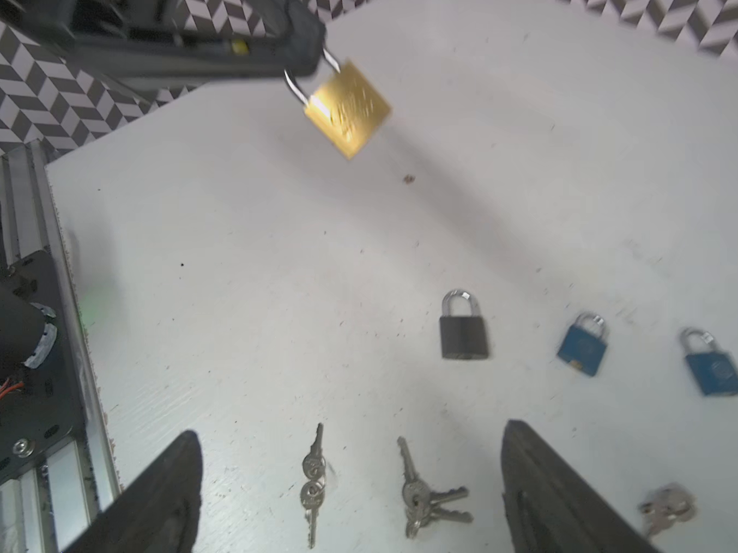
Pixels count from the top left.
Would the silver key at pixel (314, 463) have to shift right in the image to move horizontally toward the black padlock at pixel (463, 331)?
yes
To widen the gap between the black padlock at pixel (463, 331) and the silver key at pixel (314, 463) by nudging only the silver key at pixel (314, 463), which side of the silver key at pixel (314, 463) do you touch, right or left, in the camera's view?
right
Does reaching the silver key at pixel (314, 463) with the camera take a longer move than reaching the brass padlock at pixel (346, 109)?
yes
